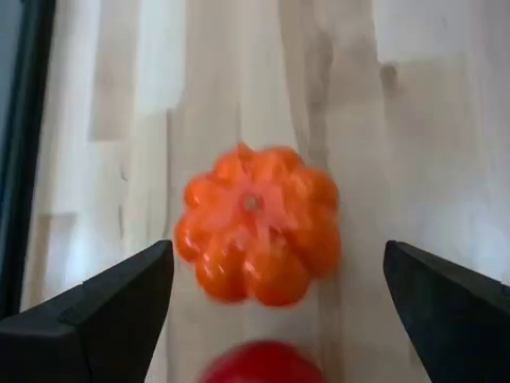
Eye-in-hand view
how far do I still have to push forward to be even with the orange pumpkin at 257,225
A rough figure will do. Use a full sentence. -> The approach-axis offset between the TCP and the orange pumpkin at 257,225 is 3 centimeters.
